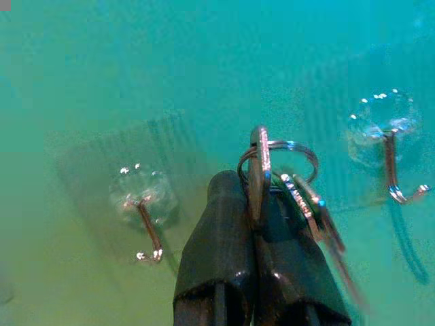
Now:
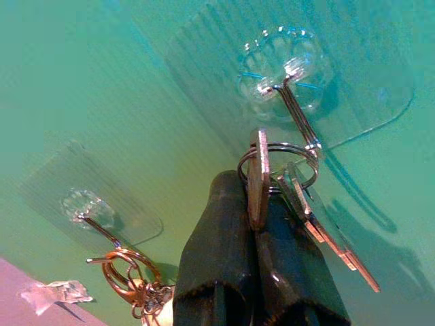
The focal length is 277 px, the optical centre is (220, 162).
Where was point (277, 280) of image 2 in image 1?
on the gripper
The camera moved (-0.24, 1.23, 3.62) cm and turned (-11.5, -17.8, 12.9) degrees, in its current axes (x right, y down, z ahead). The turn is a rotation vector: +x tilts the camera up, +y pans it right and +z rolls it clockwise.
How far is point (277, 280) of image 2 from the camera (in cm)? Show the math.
Same point in image 1: it moves with the camera, so can't triangulate
Depth by eye ≈ 5.8 cm
